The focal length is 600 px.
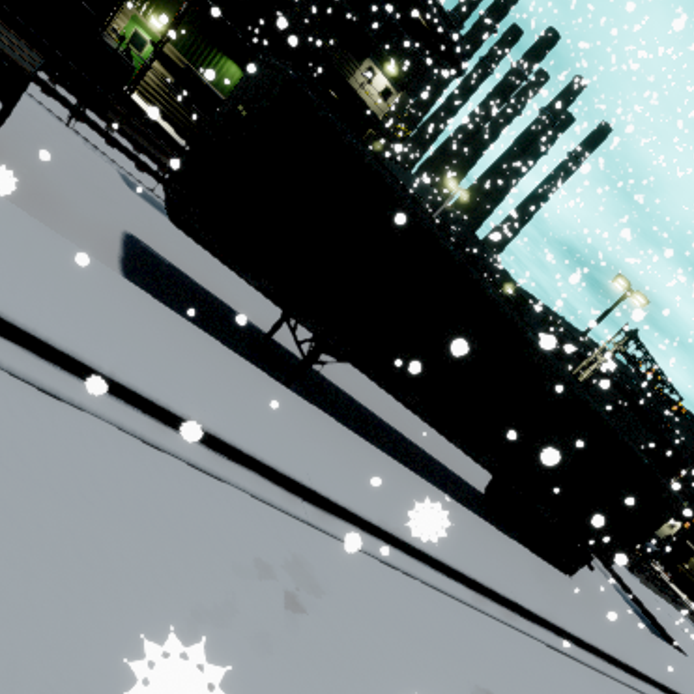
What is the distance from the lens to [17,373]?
5095mm

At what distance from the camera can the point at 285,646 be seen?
15.5 feet

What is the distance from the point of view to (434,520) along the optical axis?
2.27 meters

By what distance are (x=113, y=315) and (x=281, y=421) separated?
2.62m

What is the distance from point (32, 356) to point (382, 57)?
39.2 meters

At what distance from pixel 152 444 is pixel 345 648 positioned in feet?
8.98

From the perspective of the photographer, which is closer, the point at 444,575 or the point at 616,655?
the point at 444,575

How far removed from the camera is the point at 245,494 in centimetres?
640

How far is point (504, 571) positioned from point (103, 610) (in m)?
8.80

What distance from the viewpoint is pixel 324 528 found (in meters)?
7.04

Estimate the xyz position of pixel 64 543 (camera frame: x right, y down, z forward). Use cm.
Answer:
(-195, 138, 393)

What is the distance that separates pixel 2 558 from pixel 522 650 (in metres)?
8.17

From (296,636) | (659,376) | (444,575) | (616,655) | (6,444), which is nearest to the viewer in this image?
(6,444)

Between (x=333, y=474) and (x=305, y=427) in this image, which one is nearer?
(x=333, y=474)

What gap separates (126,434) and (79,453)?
77 cm

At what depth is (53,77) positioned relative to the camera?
15775 millimetres

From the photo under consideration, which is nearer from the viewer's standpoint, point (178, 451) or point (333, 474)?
point (178, 451)

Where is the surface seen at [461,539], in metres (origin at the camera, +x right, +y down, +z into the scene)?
(2.04, 3.51, 10.31)

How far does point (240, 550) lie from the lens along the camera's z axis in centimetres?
542

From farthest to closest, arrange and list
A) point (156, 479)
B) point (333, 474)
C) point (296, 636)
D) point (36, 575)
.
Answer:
point (333, 474) → point (156, 479) → point (296, 636) → point (36, 575)

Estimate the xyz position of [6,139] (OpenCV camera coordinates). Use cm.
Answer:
(-592, -346, 1105)

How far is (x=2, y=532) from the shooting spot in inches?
143

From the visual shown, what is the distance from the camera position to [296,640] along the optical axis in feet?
16.0
